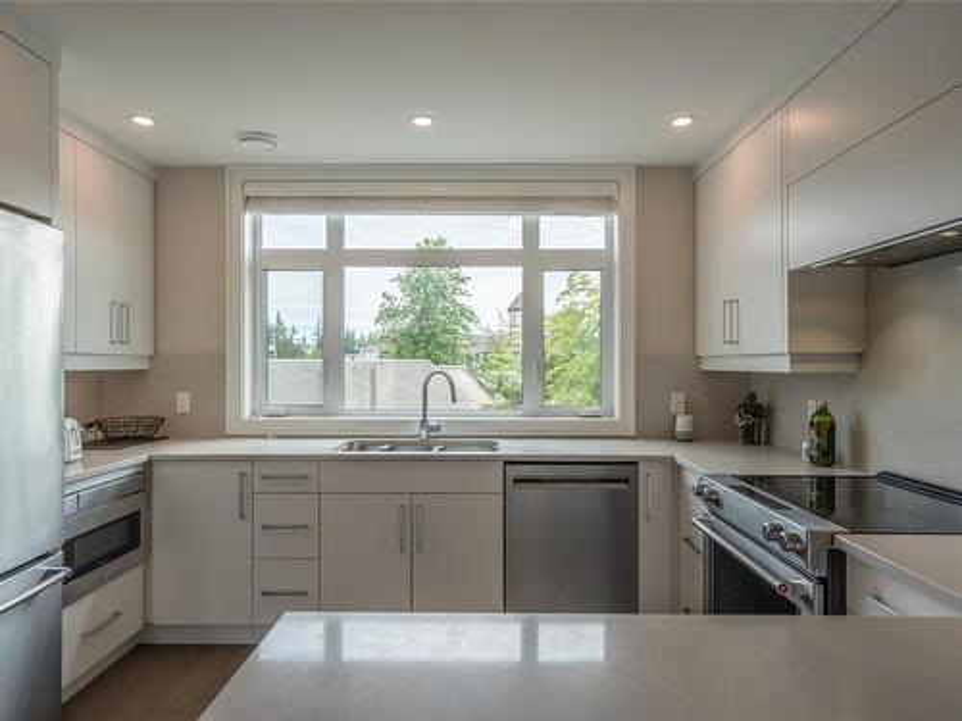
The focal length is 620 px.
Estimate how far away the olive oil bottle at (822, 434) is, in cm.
249.2
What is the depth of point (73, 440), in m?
2.547
